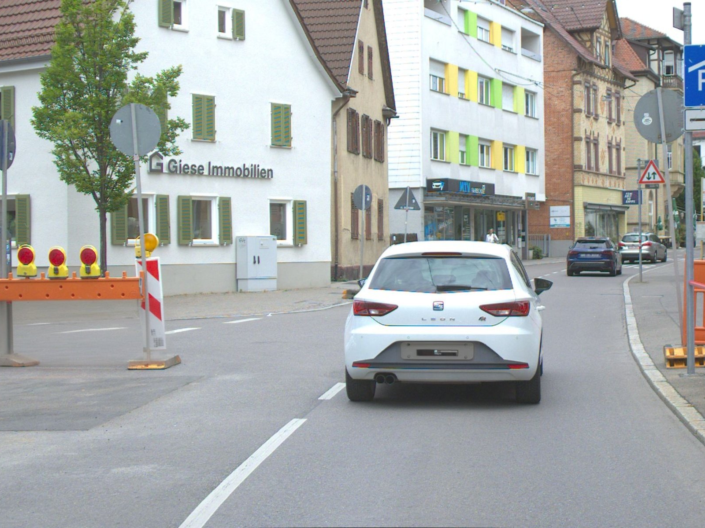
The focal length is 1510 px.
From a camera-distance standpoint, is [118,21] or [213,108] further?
[213,108]

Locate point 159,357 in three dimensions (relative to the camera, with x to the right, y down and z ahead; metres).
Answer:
(-2.20, 1.05, 17.23)

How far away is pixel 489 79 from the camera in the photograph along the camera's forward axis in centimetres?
7058

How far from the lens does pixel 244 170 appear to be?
124ft

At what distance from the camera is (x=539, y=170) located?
78.9m

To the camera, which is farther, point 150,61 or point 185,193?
point 185,193

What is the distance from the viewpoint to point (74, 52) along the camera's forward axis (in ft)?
99.5

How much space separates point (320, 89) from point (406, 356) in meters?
28.4

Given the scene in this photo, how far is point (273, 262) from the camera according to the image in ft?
125

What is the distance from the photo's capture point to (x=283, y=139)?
39082mm

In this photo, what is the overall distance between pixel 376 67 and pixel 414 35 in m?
14.8

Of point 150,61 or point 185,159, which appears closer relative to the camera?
point 150,61

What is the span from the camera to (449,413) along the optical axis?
12789 mm

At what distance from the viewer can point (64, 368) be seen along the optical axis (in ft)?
57.9

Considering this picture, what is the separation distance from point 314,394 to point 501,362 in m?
2.52

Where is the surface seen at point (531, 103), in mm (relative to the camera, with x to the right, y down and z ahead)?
(9150, -8169, 76902)

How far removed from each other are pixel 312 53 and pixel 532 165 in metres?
38.1

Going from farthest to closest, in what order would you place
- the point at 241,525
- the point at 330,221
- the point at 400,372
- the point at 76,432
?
the point at 330,221, the point at 400,372, the point at 76,432, the point at 241,525

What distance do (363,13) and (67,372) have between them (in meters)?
32.7

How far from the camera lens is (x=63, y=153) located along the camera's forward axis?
1337 inches

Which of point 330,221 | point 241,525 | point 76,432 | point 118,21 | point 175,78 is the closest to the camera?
point 241,525

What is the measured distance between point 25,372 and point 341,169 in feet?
80.1

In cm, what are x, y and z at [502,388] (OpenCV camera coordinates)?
(125, 102, 1249)
